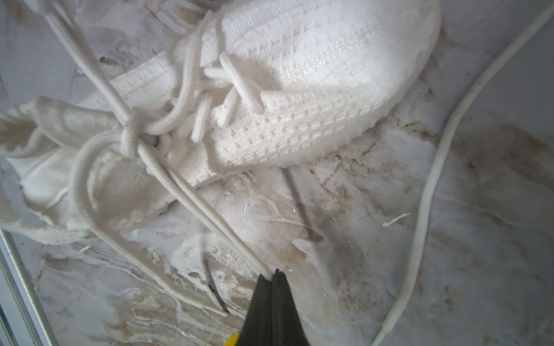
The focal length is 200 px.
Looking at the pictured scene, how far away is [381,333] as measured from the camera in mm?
134

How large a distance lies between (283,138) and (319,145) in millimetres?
21

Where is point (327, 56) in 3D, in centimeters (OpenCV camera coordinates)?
(2.3, -5.1, 9.1)

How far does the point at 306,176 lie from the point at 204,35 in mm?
92

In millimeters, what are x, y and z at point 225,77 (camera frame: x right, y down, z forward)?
(-23, -39, 85)

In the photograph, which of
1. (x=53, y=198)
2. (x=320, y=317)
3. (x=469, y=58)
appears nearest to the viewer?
(x=53, y=198)

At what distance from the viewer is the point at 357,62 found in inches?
3.50

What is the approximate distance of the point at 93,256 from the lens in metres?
0.16

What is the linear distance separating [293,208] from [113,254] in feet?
0.50

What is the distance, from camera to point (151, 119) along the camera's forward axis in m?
0.08

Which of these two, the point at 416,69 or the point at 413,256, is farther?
the point at 413,256

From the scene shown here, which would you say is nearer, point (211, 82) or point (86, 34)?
point (211, 82)

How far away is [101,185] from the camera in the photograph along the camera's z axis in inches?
2.96

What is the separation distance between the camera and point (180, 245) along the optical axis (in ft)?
0.49

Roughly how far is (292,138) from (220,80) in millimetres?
40

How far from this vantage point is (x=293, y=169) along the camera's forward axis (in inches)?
5.18

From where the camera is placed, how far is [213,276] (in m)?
0.15

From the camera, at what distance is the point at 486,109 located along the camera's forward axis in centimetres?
11.4

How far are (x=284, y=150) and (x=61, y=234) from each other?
0.10m

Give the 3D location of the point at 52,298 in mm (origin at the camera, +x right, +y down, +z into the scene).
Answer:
(-202, 106, 171)

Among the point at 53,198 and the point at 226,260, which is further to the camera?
the point at 226,260

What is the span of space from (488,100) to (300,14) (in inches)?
4.56

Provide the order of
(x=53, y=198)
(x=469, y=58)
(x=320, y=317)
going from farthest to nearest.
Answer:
(x=320, y=317)
(x=469, y=58)
(x=53, y=198)
